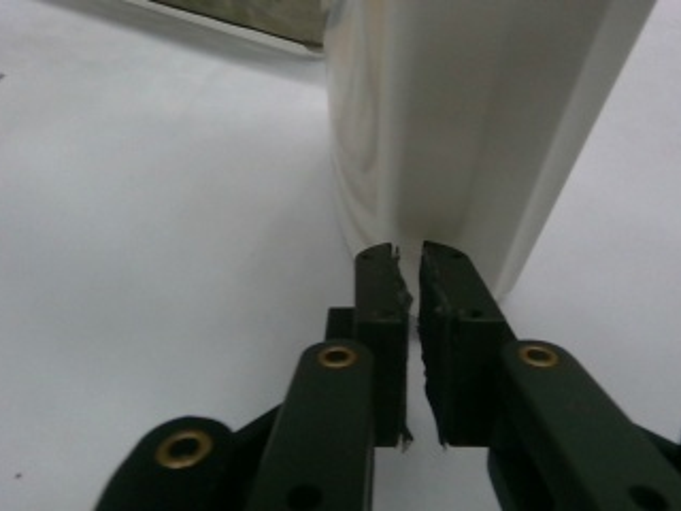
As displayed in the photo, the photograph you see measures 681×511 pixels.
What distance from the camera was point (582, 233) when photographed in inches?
6.04

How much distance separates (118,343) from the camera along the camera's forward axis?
0.142 metres

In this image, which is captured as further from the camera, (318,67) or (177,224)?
(318,67)

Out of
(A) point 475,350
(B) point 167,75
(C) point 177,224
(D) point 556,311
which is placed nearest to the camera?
(A) point 475,350

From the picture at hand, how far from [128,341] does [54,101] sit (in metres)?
0.125

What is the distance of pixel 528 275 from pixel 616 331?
3.0 centimetres

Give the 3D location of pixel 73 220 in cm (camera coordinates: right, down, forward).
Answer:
(-9.4, -1.2, 16.8)

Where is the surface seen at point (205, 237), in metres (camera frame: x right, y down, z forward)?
(-0.046, -0.006, 0.161)

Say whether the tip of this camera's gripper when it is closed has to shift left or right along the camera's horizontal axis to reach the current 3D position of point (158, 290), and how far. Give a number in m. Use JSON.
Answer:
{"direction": "left", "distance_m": 0.073}

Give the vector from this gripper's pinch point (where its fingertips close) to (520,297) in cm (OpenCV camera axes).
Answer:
(4.1, 0.5, 3.0)

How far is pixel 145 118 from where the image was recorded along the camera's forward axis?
194mm

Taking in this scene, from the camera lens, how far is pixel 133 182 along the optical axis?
176 mm

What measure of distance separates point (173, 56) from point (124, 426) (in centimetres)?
16.3

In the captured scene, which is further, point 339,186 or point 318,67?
point 318,67

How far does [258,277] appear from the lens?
0.496ft

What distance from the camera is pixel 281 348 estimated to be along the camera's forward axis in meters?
0.138

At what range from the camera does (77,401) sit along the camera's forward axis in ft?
0.439

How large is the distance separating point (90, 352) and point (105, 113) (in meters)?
0.107

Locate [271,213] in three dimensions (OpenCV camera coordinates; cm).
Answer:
(-2.4, -1.5, 16.5)

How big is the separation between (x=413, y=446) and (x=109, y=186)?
141 mm

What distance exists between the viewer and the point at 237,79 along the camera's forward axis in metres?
0.204

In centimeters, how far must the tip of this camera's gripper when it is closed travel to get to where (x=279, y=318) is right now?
4.7

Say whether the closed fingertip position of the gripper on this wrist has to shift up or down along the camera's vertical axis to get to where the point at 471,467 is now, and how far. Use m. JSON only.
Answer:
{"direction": "down", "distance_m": 0.047}

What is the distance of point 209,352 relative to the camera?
139 mm

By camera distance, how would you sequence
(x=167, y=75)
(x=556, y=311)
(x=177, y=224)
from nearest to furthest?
(x=556, y=311)
(x=177, y=224)
(x=167, y=75)

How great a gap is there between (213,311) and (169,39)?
0.486 ft

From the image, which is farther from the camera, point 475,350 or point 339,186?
point 339,186
